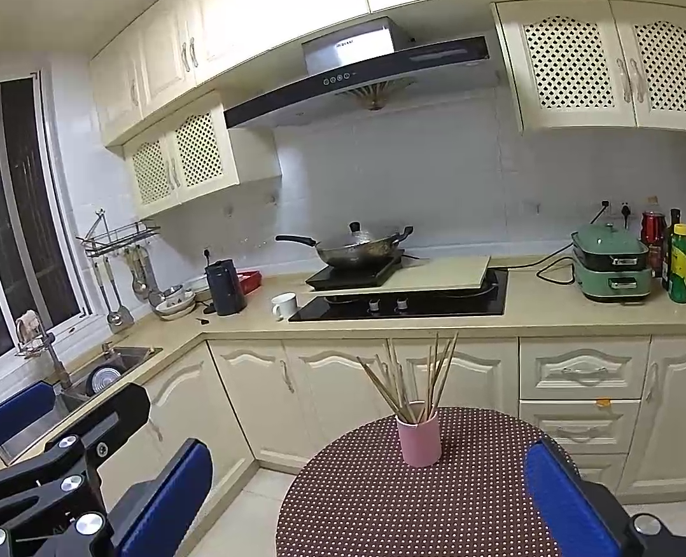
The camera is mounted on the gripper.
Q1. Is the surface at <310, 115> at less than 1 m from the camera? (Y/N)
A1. N

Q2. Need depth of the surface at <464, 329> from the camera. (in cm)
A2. 104.9

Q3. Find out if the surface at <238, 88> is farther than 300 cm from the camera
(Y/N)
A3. N

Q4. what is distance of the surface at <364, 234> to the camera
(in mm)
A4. 1462

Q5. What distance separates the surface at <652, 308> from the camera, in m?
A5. 0.880

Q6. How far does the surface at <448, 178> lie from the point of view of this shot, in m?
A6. 1.490

